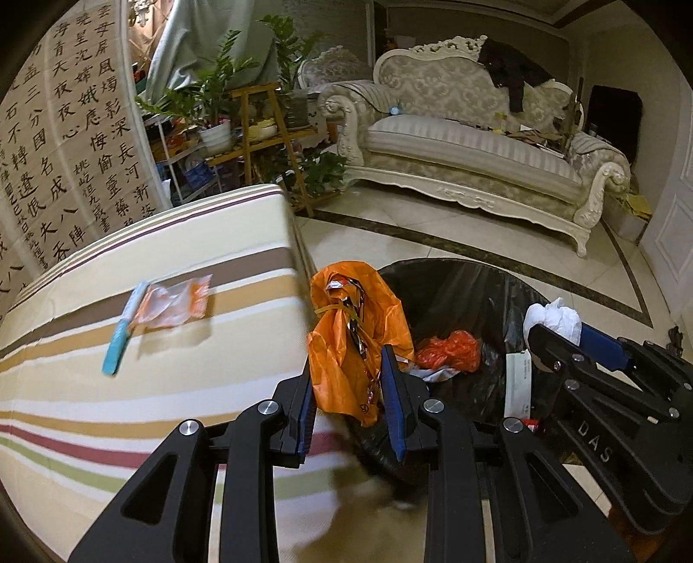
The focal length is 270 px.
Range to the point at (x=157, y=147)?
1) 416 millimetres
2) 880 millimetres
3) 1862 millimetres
2
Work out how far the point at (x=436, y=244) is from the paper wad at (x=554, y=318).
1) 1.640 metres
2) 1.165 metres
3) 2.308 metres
2
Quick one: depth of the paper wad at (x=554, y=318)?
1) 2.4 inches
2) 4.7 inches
2
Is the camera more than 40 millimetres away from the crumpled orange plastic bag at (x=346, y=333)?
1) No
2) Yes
2
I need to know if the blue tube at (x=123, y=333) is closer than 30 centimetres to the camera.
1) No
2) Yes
2
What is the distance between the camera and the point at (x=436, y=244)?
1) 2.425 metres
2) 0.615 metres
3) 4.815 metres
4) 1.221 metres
4
